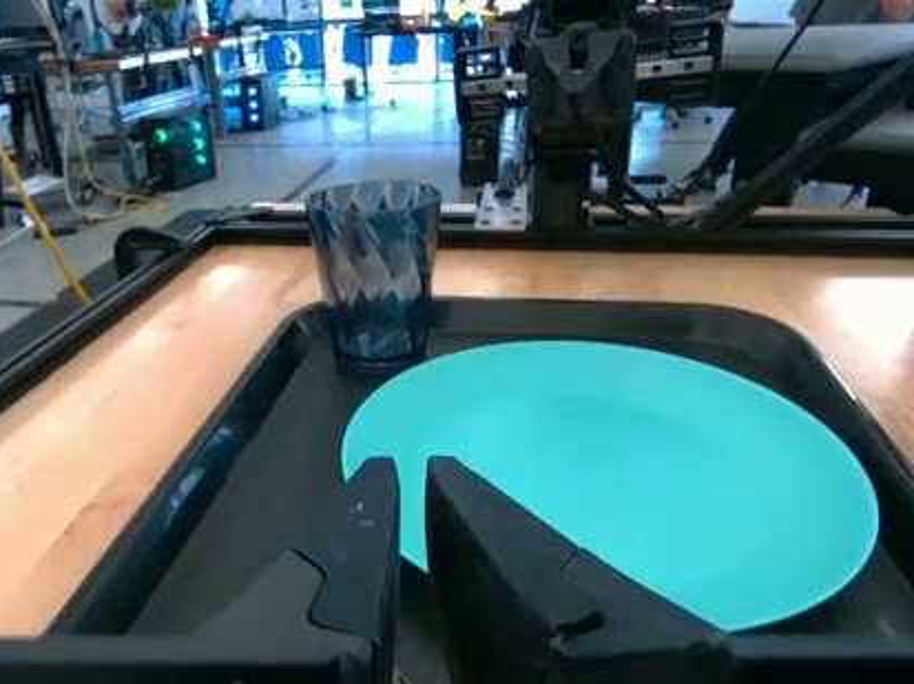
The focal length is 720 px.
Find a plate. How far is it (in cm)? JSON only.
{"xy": [611, 485], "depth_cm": 36.8}
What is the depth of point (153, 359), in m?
0.538
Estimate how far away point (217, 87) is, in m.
5.412
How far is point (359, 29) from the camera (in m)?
5.232
